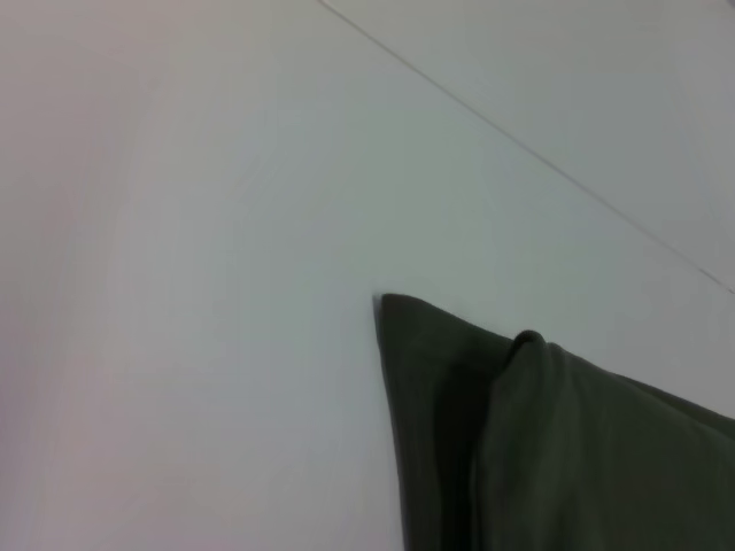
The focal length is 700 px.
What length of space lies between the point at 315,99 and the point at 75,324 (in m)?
0.144

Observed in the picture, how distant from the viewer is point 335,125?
0.282 m

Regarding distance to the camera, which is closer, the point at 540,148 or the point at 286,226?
the point at 286,226

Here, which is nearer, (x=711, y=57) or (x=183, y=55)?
(x=183, y=55)

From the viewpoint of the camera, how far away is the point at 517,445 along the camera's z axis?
242mm

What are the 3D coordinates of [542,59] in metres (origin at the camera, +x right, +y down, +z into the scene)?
(0.115, -0.139, 0.445)

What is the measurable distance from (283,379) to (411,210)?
107 millimetres

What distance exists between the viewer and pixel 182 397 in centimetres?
18.6

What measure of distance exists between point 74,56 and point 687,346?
1.063ft

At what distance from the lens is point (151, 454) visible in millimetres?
174

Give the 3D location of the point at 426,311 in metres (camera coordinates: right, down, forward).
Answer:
(0.025, 0.012, 0.256)

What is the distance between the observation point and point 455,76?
36.4 cm

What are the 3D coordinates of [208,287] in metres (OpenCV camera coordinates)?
(-0.045, 0.002, 0.207)

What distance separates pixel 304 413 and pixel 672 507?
16.8 cm

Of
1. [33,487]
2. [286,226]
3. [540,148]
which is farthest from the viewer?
[540,148]

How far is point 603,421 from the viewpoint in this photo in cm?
27.8

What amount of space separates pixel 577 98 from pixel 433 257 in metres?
0.228

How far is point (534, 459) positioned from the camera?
0.244 metres

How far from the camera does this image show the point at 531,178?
0.361 metres

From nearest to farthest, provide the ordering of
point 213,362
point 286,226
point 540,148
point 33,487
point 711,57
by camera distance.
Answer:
point 33,487 → point 213,362 → point 286,226 → point 540,148 → point 711,57

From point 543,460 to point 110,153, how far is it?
0.176 metres

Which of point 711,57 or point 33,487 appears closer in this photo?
point 33,487

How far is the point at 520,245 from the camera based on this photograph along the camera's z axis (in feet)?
1.063
